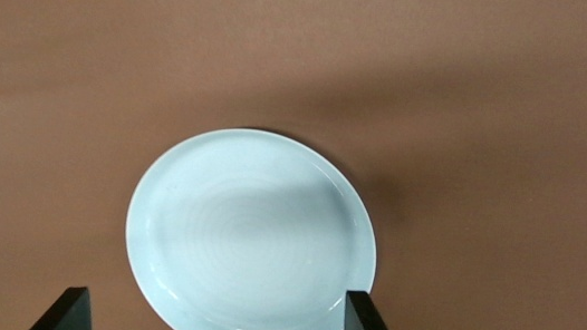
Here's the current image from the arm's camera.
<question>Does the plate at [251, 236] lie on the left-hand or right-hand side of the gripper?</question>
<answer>For the plate at [251, 236], it's right.</answer>
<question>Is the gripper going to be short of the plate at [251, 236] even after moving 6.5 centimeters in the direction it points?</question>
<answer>Yes</answer>
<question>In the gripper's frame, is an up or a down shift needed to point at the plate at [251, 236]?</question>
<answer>It's down.</answer>
